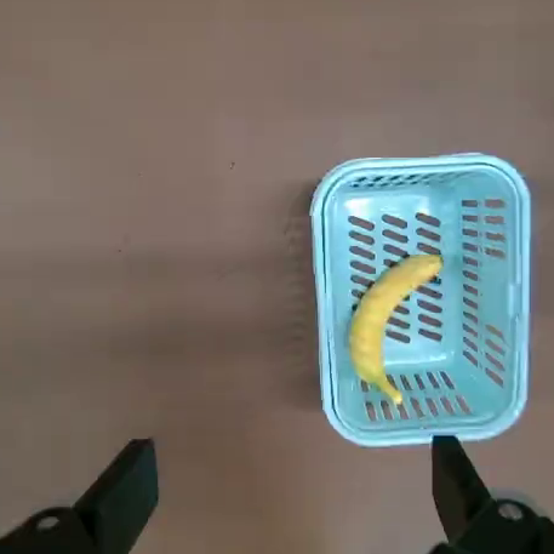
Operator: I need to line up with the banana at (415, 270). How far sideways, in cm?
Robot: right: 11.7 centimetres
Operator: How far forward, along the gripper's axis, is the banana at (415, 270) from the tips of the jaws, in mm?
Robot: 416 millimetres
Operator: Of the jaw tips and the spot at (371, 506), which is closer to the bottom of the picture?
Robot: the spot at (371, 506)
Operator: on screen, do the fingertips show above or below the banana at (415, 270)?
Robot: below
